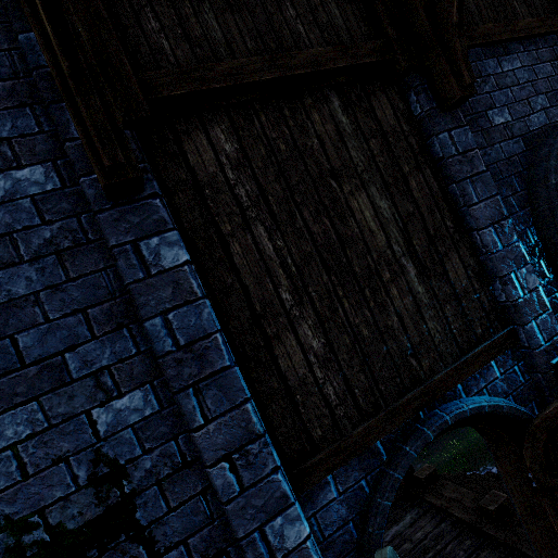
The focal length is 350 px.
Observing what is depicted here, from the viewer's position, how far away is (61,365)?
198 centimetres

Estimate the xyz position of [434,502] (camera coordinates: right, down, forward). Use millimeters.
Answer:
(2647, 3813, 5727)

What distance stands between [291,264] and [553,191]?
2.79 m

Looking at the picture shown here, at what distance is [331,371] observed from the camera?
2.60m

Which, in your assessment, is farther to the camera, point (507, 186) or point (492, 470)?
point (492, 470)

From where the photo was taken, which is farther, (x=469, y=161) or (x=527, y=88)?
(x=527, y=88)

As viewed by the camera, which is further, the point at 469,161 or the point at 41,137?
the point at 469,161

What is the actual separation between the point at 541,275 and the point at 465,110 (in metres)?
1.82

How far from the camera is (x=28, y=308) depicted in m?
1.98

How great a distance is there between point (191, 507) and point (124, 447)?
1.80 feet

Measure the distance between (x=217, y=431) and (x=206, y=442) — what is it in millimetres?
88

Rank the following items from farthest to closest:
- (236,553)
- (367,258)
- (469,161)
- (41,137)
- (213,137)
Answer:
1. (469,161)
2. (367,258)
3. (213,137)
4. (41,137)
5. (236,553)

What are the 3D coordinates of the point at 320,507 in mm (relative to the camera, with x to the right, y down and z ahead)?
(294, 1629, 2386)

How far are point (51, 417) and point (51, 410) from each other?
4 cm

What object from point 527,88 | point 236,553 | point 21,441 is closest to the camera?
point 21,441

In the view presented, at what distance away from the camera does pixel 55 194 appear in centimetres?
216

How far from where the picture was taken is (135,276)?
215 cm

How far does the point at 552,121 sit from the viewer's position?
4.05 meters

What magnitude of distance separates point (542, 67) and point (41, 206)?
5342 mm

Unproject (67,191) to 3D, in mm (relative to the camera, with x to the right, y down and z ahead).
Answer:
(-1314, -536, 2188)

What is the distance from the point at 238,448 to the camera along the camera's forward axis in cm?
213

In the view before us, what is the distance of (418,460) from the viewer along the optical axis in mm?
20210

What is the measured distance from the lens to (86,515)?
6.10 ft
